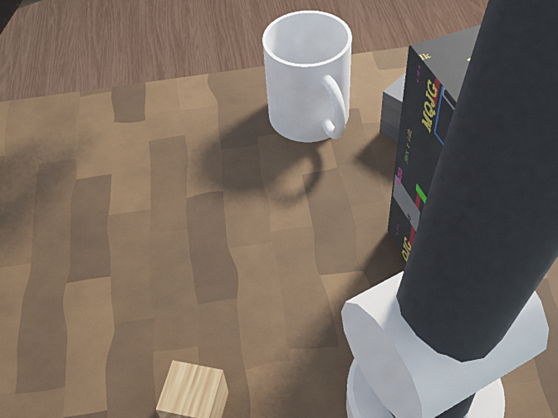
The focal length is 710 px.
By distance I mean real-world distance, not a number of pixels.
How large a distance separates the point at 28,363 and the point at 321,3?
6.384 ft

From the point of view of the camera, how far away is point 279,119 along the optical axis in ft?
2.268

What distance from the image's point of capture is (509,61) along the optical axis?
0.222 m

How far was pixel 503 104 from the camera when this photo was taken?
233 mm

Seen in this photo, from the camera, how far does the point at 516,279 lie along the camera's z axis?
1.019 ft

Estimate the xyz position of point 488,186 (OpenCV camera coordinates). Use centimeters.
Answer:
(7.8, -0.8, 26.4)

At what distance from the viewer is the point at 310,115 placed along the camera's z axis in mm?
671

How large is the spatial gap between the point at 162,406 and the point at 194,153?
0.923 feet

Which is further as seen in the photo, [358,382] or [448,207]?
[358,382]

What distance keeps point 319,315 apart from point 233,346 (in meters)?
0.074

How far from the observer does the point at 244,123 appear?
721mm

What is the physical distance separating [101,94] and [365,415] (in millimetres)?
458

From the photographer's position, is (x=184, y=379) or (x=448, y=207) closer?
(x=448, y=207)

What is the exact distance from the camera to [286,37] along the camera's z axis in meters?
0.689

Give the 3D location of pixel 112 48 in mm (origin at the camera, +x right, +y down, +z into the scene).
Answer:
(-526, -507, 2218)

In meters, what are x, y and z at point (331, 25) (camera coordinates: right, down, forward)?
(0.050, -0.175, 0.674)

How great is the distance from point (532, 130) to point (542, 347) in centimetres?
22.5

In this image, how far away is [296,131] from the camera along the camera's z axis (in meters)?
0.690

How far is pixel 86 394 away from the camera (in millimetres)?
543

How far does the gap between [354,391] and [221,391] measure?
9.7 cm
